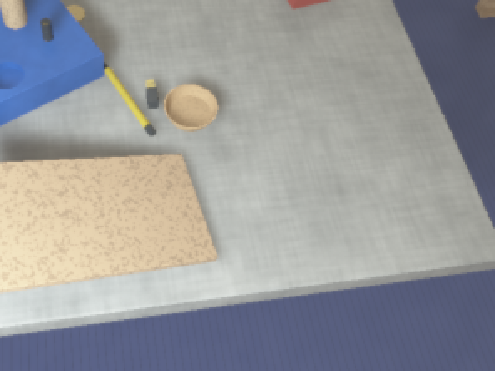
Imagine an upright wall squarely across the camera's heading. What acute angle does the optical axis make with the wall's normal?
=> around 60 degrees
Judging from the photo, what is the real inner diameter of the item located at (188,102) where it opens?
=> around 54 mm
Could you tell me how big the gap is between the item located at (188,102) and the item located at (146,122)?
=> around 18 mm
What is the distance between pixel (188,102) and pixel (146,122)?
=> around 53 mm
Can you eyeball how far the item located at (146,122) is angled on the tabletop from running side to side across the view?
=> around 55 degrees
